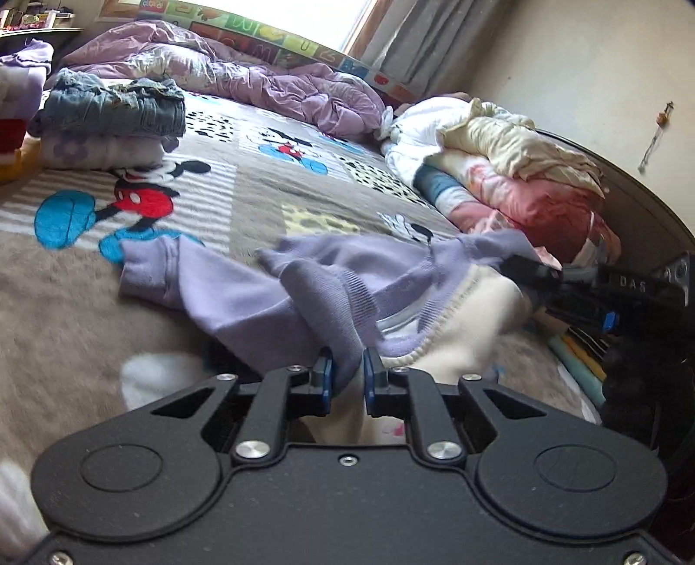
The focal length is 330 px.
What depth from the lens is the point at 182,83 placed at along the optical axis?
1015 millimetres

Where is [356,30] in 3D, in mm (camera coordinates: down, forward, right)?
(-1419, 1441, 41)

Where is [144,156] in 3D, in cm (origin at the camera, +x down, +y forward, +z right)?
(-18.3, 38.4, -30.2)

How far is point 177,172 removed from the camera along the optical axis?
0.427 meters

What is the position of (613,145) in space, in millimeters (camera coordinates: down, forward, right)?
(-584, 966, 1147)

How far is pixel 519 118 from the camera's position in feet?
3.136

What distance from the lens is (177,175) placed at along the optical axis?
418 millimetres

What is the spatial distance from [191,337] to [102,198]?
235 millimetres

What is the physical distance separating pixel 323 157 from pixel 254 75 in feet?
2.334

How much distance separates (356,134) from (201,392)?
1475 millimetres

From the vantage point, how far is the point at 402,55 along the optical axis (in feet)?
5.002

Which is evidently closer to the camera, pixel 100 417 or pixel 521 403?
pixel 521 403

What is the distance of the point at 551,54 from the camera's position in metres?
1.207

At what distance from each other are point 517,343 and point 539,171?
21.67 inches

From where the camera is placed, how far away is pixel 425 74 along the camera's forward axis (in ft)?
5.319

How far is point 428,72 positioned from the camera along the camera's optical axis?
1.615m

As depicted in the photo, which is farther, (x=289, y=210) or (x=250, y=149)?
(x=250, y=149)

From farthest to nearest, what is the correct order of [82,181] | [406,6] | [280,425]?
[406,6], [82,181], [280,425]

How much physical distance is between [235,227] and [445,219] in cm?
67.0

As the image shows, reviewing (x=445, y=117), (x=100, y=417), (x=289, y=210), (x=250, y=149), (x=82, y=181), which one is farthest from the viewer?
(x=445, y=117)

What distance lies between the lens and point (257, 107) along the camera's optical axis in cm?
119.9

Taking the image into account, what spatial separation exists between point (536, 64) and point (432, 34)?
0.628 m

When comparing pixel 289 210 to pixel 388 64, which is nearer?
pixel 289 210
